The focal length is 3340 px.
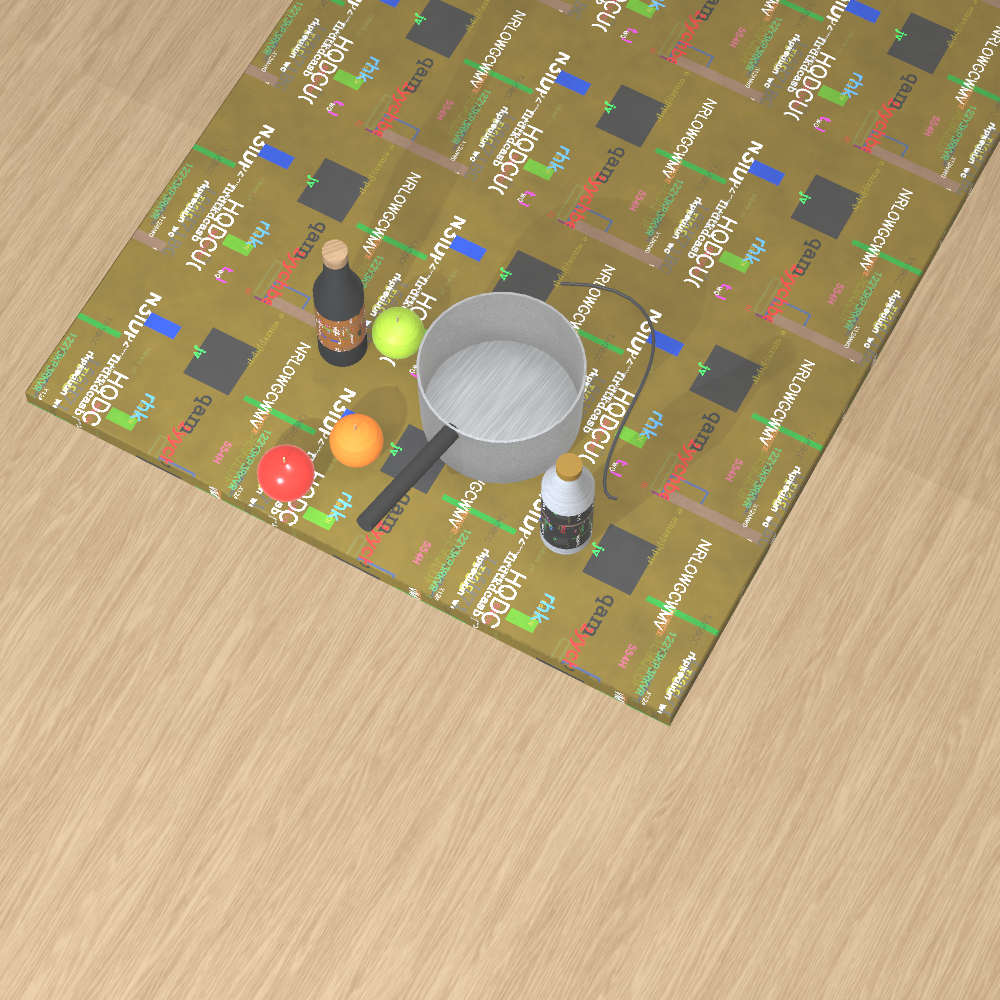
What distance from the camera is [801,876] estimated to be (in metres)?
4.690

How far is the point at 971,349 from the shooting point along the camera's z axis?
198.79 inches

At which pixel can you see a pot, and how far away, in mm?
(494, 393), 4022 mm

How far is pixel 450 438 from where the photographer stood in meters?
3.874

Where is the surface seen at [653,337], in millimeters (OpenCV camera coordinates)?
(186, -197, 4055)

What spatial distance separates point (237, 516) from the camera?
16.164ft

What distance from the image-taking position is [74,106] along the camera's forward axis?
5230mm

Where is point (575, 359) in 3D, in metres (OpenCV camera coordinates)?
(0.090, -0.167, 3.975)

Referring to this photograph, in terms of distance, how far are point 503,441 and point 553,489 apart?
0.097 m

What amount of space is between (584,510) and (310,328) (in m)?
0.454

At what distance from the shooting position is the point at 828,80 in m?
4.218

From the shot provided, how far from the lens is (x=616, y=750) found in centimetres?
477.0

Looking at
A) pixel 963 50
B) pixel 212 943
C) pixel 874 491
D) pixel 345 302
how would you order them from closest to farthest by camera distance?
pixel 345 302
pixel 963 50
pixel 212 943
pixel 874 491

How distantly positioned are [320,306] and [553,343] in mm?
292

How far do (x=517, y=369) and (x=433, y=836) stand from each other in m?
0.935

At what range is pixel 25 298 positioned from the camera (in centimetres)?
508.3

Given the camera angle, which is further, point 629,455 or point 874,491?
point 874,491

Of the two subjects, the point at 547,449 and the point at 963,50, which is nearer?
the point at 547,449
